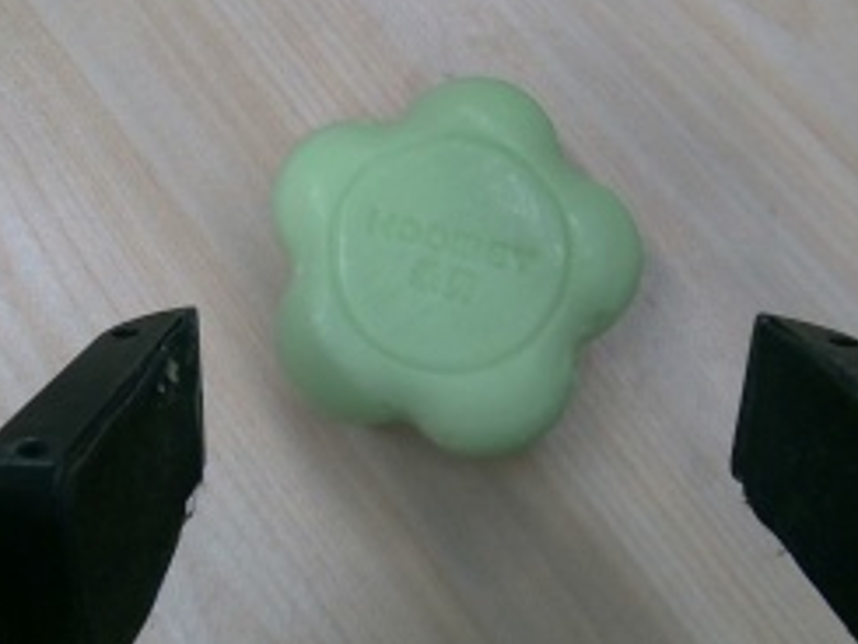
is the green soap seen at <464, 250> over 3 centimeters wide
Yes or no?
Yes.

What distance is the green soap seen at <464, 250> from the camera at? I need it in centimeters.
12.3 centimeters.

